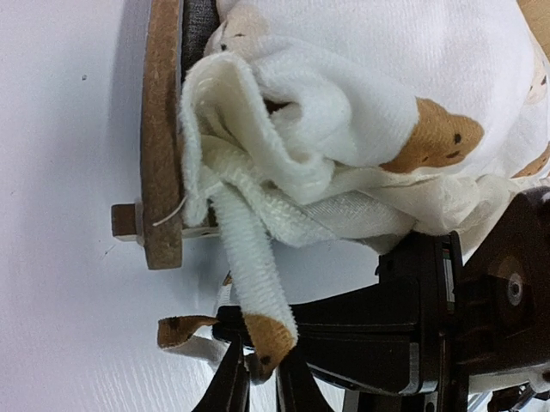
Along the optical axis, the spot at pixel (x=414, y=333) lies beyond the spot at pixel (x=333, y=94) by 2.2 centimeters.
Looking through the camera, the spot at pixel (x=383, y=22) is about 7.4 centimeters away.
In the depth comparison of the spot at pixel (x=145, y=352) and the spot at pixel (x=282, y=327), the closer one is the spot at pixel (x=282, y=327).
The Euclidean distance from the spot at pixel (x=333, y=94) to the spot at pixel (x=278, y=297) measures 5.3 centimeters.
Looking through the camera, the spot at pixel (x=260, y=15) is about 8.0 centimeters away.
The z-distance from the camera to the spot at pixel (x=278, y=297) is 7.0 centimeters.
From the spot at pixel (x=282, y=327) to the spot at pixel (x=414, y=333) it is 5.8 centimeters.
